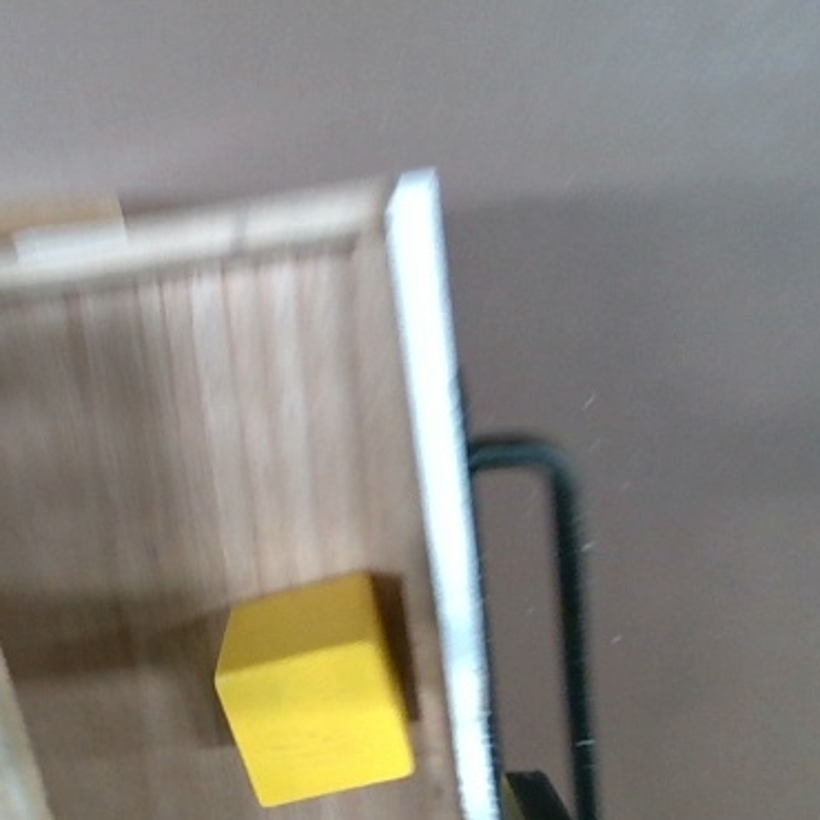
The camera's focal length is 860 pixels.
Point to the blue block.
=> blue block not found
